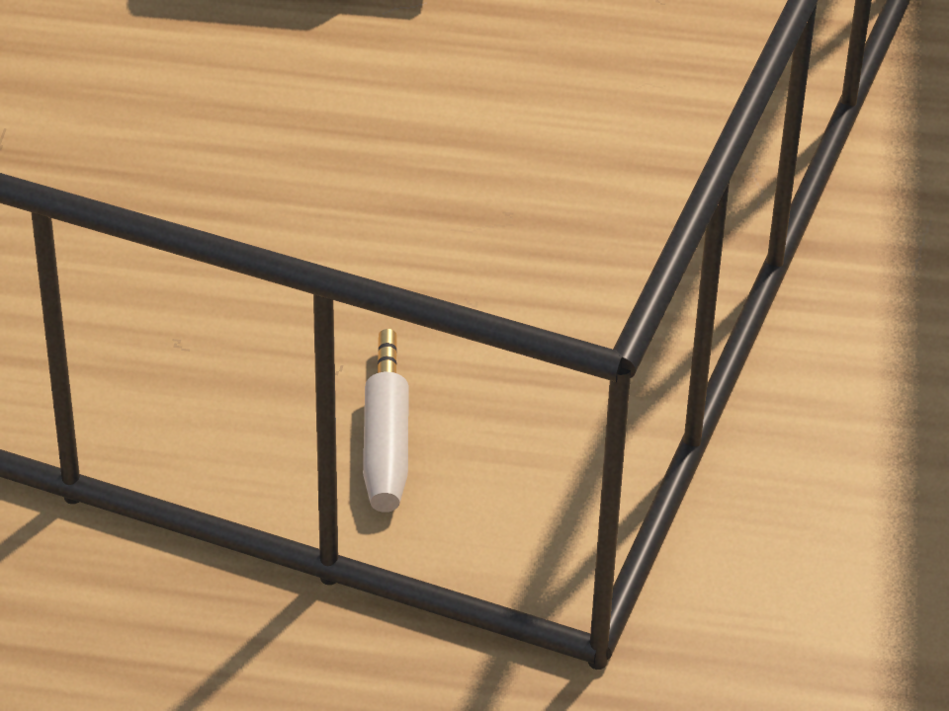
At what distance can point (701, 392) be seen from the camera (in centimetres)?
54.4

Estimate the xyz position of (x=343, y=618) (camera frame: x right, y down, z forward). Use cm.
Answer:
(-2.3, 4.6, 53.2)

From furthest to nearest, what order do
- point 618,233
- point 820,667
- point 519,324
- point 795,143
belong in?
1. point 618,233
2. point 795,143
3. point 820,667
4. point 519,324

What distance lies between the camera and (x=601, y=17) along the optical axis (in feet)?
2.126

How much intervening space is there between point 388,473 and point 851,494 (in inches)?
3.33

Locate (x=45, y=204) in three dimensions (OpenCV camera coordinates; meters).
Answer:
(-0.070, -0.025, 0.494)

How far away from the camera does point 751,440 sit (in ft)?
1.848

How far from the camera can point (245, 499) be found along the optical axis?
551 millimetres

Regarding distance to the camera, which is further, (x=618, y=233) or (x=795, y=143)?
(x=618, y=233)

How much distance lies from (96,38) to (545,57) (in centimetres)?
9.5

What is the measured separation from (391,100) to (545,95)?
0.032 meters

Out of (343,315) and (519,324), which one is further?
(343,315)

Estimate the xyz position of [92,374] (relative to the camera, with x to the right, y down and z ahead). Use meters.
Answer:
(-0.072, 0.004, 0.572)

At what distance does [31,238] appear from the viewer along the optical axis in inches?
23.50

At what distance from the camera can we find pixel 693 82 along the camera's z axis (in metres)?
0.634

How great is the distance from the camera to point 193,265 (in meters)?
0.593

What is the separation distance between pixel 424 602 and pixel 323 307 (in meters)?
0.068

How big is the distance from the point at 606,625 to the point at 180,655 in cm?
7.4

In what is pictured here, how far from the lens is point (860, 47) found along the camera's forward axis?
24.02 inches

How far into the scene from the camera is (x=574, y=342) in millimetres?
474

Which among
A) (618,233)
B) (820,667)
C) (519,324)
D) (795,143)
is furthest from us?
(618,233)

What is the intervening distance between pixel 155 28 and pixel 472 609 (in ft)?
0.575

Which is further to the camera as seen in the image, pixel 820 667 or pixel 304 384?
pixel 304 384
